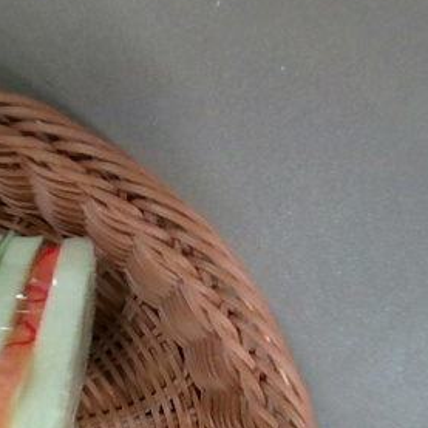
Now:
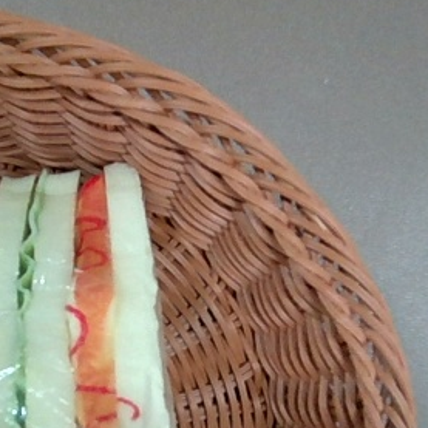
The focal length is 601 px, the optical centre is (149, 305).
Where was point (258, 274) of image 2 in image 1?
[221, 390]
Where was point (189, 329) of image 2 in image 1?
[148, 414]
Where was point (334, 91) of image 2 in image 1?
[340, 233]
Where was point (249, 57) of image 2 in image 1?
[272, 181]
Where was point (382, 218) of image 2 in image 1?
[352, 358]
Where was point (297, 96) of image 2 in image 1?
[306, 228]
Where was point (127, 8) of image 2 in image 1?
[172, 104]
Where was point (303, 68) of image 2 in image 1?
[318, 205]
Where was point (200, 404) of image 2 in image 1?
out of view
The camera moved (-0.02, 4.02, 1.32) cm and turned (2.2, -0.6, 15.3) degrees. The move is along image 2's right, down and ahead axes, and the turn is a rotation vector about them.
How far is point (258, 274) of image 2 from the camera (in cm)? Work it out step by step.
Same point in image 1: (221, 390)
Lens distortion: small
Corrected for the turn = (221, 390) rotated by (-2.2, 0.6, -15.3) degrees = (251, 390)
Shift in y = 390 - 274 = 116 px
Pixels from centre = 390 - 305 = 85 px
Depth = (focal length · move down - pixels from centre · move ahead) / shift = (601 · 4.02 - 85 · 1.32) / 116 = (2416.02 - 112.2) / 116 = 2303.82 / 116 = 19.9 cm
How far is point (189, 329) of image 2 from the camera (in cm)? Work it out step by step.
Same point in image 1: (148, 414)
Lens distortion: small
Corrected for the turn = (148, 414) rotated by (-2.2, 0.6, -15.3) degrees = (186, 433)
Shift in y = 433 - 329 = 104 px
Pixels from centre = 433 - 305 = 128 px
Depth = (focal length · move down - pixels from centre · move ahead) / shift = (601 · 4.02 - 128 · 1.32) / 104 = (2416.02 - 168.96) / 104 = 2247.06 / 104 = 21.6 cm
